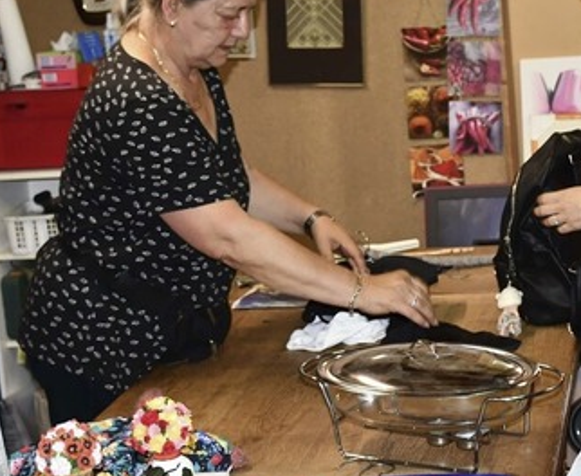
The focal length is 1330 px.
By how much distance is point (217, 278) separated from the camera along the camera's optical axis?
106 inches

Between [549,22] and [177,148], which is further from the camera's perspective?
[549,22]

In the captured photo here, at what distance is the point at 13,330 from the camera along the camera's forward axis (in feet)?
16.8

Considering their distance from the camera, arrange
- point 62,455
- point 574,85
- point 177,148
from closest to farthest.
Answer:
point 62,455 < point 177,148 < point 574,85

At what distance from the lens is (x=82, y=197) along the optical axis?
2.63 m

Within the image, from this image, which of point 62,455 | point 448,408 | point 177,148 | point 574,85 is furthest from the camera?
point 574,85

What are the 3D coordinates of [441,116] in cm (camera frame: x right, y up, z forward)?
(61, 49, 534)

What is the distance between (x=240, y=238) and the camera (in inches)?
99.0

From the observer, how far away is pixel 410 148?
543 cm

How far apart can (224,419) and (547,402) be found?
547 mm

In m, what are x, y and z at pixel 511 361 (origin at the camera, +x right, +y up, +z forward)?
(0.36, -0.20, 2.17)

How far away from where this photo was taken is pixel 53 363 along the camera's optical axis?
273cm

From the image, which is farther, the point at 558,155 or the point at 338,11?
the point at 338,11

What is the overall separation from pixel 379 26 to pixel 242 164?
2.52m

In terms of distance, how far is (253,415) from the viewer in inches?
90.0

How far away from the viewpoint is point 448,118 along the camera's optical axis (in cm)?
533

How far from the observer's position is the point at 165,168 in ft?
8.24

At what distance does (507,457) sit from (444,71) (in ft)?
11.4

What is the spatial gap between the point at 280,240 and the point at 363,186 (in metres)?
3.00

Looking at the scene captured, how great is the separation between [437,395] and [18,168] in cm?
322

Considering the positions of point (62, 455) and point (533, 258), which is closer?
point (62, 455)

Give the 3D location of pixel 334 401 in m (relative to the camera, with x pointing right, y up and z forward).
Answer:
(0.08, -0.28, 2.26)

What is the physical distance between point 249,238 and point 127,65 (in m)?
0.41
